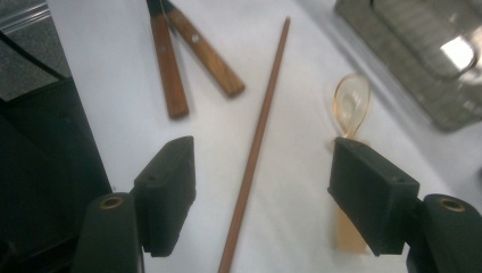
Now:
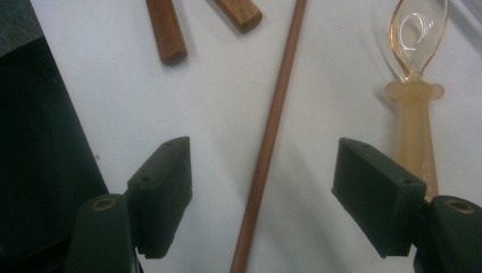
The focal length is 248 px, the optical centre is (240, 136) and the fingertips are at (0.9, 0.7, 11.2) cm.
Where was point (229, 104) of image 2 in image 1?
[219, 150]
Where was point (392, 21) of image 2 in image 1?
[335, 95]
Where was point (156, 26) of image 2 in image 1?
[167, 91]
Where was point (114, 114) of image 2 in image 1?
[129, 155]
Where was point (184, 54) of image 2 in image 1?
[187, 112]
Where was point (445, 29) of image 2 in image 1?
[368, 103]
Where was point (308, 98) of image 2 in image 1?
[277, 147]
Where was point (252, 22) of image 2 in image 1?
[238, 91]
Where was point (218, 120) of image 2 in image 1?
[211, 162]
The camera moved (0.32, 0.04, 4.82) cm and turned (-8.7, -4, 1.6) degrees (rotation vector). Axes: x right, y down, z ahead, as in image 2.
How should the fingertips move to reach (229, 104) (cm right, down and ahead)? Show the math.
Match in image 1: (219, 150)
Lens distortion: small
Corrected for the turn = (219, 150) rotated by (8.7, 4, -1.6) degrees = (236, 113)
Parallax in y = 113 − 104 = 9 px, too small to triangulate
Depth ≈ 14.2 cm
Right of the camera = (x − centre x) × depth ÷ focal length = (229 − 240) × 14.2 ÷ 248 = -0.6 cm
Down from the camera = (y − centre y) × depth ÷ focal length = (104 − 136) × 14.2 ÷ 248 = -1.8 cm
Offset = (right, down, depth) − fingertips = (-0.6, -1.8, 14.2) − (0.9, 0.7, 11.2) = (-1.5, -2.5, 3.0) cm
Would closing now pinch that exact spot? no
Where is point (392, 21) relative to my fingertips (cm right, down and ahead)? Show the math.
Match in image 1: (335, 95)
Lens distortion: small
Corrected for the turn = (335, 95) rotated by (8.7, 4, -1.6) degrees = (358, 50)
Parallax in x = 358 − 392 = -34 px
Pixels from centre = 358 − 240 = 118 px
Depth = (focal length × move right − pixels from centre × move ahead) ÷ parallax = (248 × 0.32 − 118 × 4.82) ÷ (-34) = (79.36 − 568.76) ÷ (-34) = -489.4 ÷ (-34) = 14.4 cm
Right of the camera = (x − centre x) × depth ÷ focal length = (392 − 240) × 14.4 ÷ 248 = 8.8 cm
Down from the camera = (y − centre y) × depth ÷ focal length = (21 − 136) × 14.4 ÷ 248 = -6.7 cm
Offset = (right, down, depth) − fingertips = (8.8, -6.7, 14.4) − (0.9, 0.7, 11.2) = (7.9, -7.4, 3.2) cm
Would closing now pinch that exact spot? no
